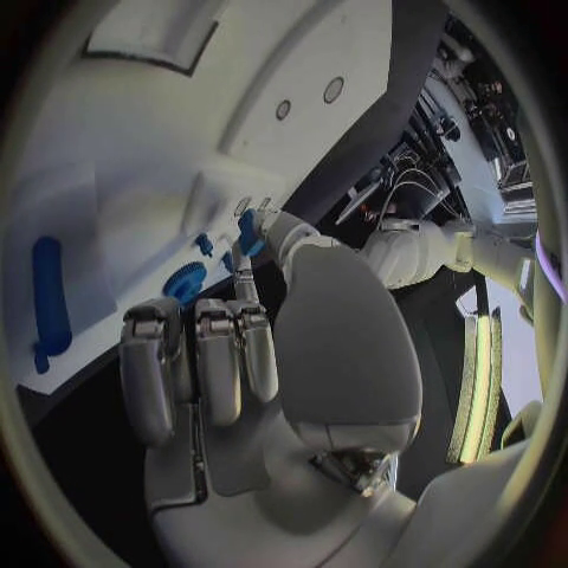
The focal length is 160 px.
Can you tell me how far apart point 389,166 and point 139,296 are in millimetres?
1506

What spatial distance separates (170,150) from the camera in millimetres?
62

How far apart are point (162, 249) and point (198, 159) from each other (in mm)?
74

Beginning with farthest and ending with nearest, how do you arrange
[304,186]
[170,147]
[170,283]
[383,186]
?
1. [383,186]
2. [304,186]
3. [170,283]
4. [170,147]

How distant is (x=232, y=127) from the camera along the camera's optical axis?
0.253 ft

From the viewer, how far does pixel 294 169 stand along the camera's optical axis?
0.17 m

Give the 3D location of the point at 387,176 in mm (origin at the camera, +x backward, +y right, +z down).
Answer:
(-1049, 912, -723)

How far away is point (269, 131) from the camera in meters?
0.10

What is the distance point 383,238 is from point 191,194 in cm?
27.9

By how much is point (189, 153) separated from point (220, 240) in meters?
0.12

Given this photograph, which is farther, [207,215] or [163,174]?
[207,215]

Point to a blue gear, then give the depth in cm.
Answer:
(182, 281), 16.9 cm

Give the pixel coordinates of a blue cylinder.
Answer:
(46, 295)

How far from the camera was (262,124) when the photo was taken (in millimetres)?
85

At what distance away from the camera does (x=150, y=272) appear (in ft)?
0.41

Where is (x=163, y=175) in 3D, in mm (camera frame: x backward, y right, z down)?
(-71, -68, -51)

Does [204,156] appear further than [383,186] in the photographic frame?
No

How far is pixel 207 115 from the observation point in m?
0.06

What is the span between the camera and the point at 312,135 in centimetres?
13.1
